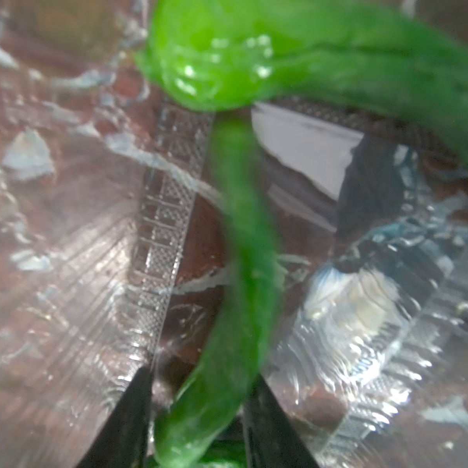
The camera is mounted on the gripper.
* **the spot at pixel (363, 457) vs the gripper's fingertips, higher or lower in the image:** lower
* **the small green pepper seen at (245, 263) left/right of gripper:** right
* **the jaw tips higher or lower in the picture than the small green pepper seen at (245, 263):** lower
